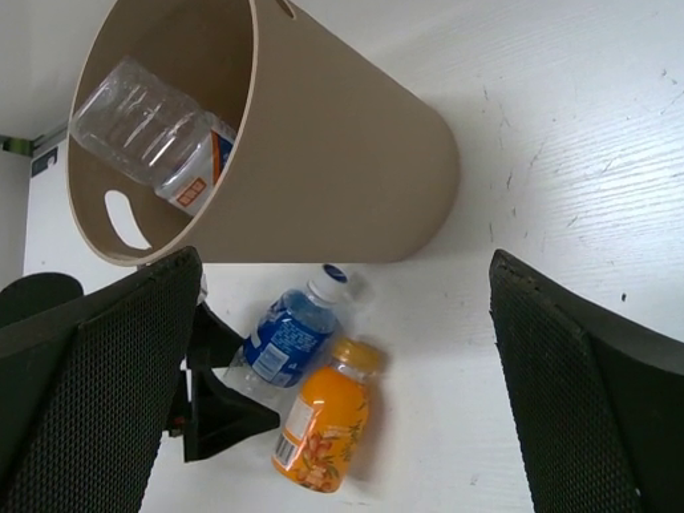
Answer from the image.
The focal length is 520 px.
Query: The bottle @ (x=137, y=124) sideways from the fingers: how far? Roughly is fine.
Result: 14 centimeters to the left.
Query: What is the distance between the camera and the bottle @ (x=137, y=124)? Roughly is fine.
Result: 33 centimeters.
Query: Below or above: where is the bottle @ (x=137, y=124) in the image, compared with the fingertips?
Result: Above.
